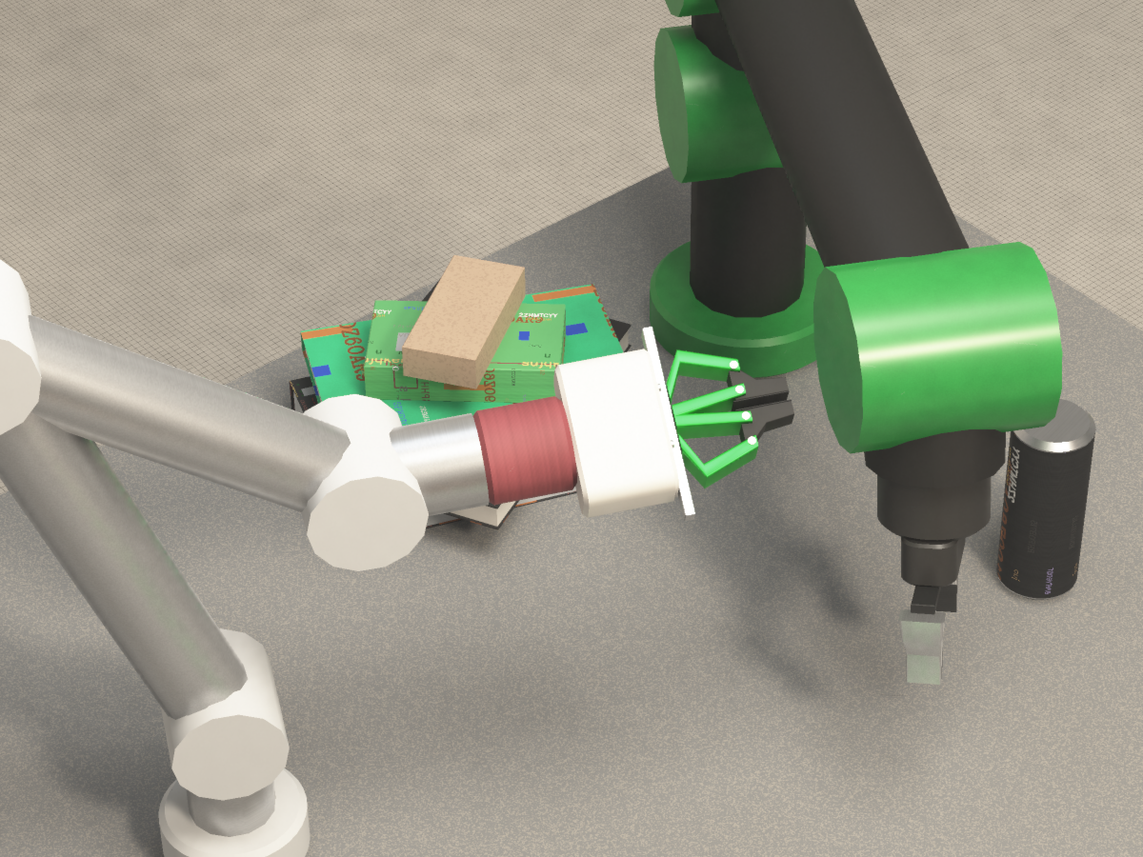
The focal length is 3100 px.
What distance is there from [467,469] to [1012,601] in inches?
19.06

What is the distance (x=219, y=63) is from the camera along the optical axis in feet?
13.79

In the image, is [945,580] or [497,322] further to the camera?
[497,322]

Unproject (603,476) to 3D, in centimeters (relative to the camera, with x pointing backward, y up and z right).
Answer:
(-171.2, -2.7, 1.8)

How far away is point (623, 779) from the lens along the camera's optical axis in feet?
6.27

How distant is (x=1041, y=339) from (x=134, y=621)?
1.731 feet

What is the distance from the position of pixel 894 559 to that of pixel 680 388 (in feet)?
0.76

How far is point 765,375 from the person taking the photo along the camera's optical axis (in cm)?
221.1

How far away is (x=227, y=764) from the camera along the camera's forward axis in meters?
1.78

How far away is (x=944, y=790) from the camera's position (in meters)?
1.90

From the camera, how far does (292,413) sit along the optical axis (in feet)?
5.54

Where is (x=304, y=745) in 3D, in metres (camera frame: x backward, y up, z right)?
(-1.938, -0.198, -0.167)

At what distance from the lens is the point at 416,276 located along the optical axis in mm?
3824

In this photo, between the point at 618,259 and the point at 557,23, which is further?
the point at 557,23

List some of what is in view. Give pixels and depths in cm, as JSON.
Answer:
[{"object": "can", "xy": [1046, 504], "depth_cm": 197.6}]

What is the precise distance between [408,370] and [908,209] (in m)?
0.41

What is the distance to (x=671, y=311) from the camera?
7.285 ft

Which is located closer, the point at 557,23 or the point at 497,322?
the point at 497,322
